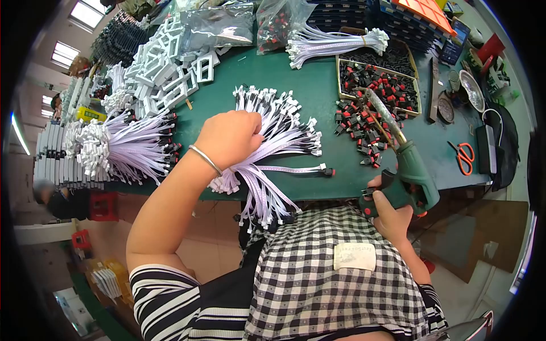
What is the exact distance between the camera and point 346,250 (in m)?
0.191

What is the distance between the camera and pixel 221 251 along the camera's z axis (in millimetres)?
1173

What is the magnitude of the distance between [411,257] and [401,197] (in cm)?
14.3

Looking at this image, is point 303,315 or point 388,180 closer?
point 303,315

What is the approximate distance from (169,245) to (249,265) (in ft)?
0.387

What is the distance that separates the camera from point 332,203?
36.2 cm

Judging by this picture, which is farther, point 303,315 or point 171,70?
point 171,70

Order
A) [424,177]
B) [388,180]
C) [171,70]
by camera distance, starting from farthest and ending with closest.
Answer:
[171,70] → [388,180] → [424,177]

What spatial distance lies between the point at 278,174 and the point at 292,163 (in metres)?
0.034

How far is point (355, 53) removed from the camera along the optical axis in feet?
0.943

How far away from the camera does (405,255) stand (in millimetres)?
209

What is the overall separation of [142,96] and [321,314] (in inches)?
22.99

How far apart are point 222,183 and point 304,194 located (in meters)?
0.147

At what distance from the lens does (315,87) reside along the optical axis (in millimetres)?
319

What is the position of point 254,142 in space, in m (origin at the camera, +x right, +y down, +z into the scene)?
(-0.031, -0.043, 0.260)

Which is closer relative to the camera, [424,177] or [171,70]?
[424,177]

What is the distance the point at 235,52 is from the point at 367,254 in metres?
0.488

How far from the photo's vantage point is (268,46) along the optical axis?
31.7cm

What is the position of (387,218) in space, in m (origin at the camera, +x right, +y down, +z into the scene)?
(0.162, 0.068, 0.207)

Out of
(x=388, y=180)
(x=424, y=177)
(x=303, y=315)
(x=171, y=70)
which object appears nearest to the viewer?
(x=303, y=315)

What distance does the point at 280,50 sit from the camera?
32.8 centimetres

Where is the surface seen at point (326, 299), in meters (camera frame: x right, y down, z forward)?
(0.054, 0.136, 0.141)

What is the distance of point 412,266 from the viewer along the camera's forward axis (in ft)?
0.688
